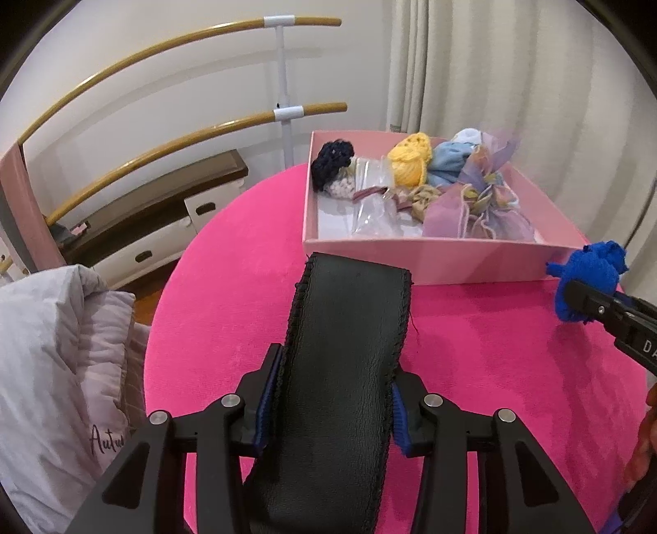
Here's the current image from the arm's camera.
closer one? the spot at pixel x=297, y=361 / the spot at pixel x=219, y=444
the spot at pixel x=219, y=444
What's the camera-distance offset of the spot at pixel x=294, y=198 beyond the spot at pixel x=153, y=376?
about 13.4 cm
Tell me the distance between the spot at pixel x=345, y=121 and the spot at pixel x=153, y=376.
about 157.5 cm
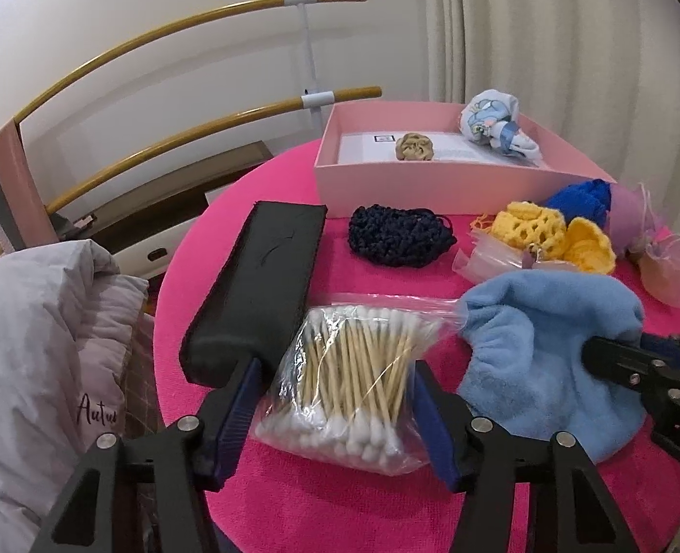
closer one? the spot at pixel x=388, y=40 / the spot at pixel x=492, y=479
the spot at pixel x=492, y=479
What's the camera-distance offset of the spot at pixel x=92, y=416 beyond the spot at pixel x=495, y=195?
about 10.0 cm
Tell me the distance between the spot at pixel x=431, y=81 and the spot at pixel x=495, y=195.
about 148.8 cm
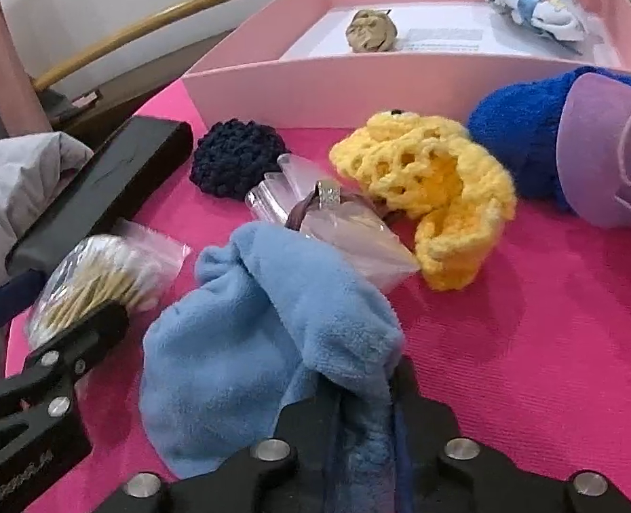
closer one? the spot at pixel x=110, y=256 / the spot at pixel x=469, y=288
the spot at pixel x=469, y=288
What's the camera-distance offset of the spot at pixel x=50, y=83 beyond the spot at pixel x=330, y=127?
about 89.8 cm
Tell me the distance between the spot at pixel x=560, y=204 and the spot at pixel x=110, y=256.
about 19.3 cm
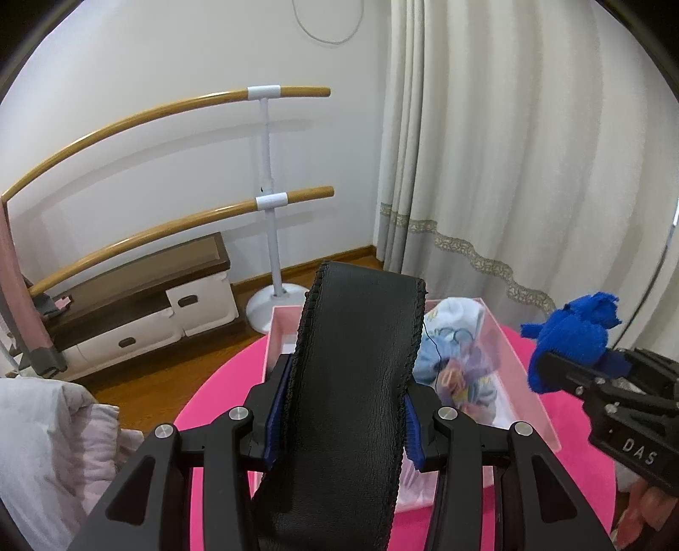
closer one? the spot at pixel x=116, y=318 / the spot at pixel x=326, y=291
the spot at pixel x=326, y=291
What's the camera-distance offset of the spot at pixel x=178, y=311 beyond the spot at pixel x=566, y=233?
about 35.5 cm
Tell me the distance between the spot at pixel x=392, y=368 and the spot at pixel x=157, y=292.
about 116.7 cm
